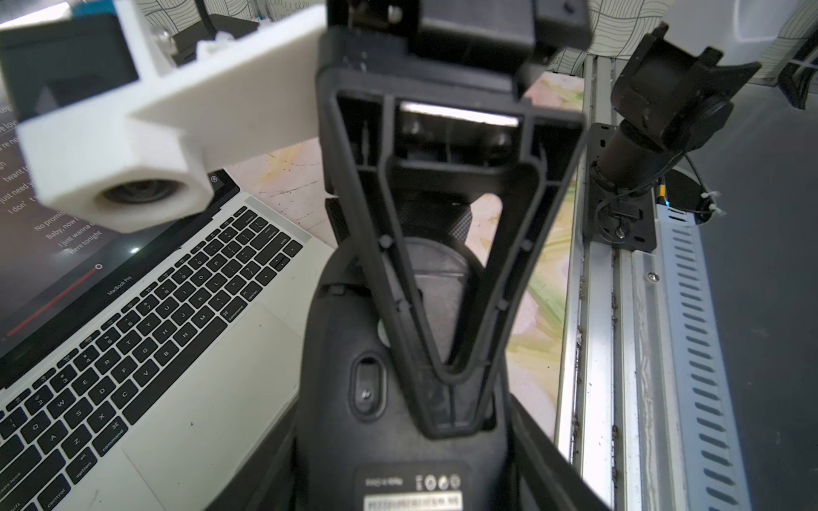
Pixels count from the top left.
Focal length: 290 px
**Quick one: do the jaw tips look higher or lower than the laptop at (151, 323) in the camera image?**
lower

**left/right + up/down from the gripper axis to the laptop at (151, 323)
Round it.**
0.24 m left / 0.09 m down

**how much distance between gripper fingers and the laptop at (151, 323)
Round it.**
0.30 m

